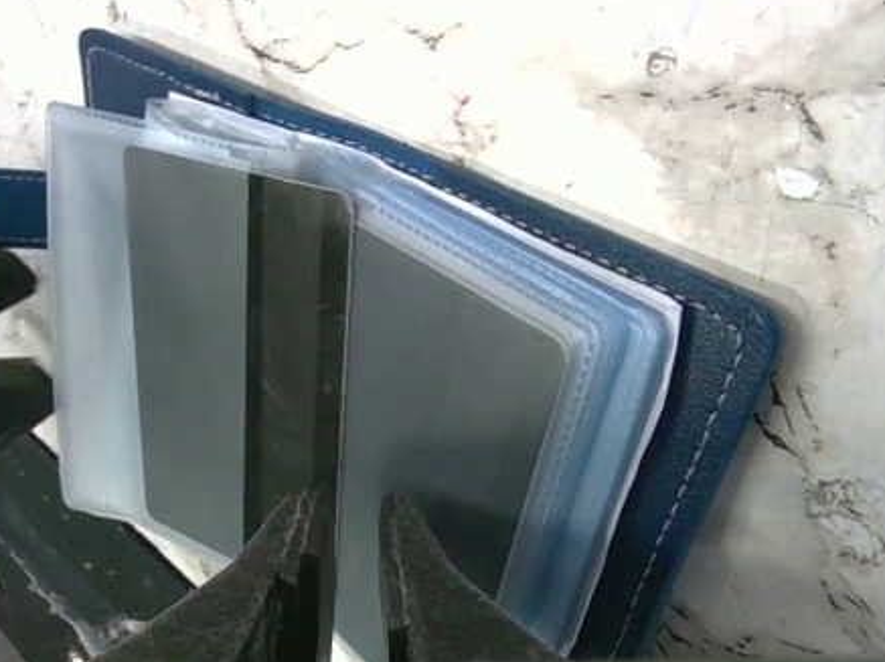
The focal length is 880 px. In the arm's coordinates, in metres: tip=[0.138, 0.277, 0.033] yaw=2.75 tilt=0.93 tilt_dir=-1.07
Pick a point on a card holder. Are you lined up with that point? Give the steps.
Card holder: at (132, 71)
Spot straight below the gripper: (440, 474)
Error right in the picture ≈ -0.080 m
Error up in the picture ≈ 0.072 m
Picture right, in the arm's axes = (cos(yaw), sin(yaw)) = (cos(2.75), sin(2.75)) = (-0.924, 0.382)
Picture up, in the arm's axes = (-sin(yaw), cos(yaw)) = (-0.382, -0.924)
Move = error right × picture right + error up × picture up = -0.080 × (-0.924, 0.382) + 0.072 × (-0.382, -0.924) = (0.046, -0.097) m
Target = tip + move = (0.138, 0.277) + (0.046, -0.097) = (0.184, 0.180) m
Distance to move = √(0.046² + (-0.097)²) = 0.107 m
Lined up (within 0.02 m)? 0.107 ≥ 0.02, so no
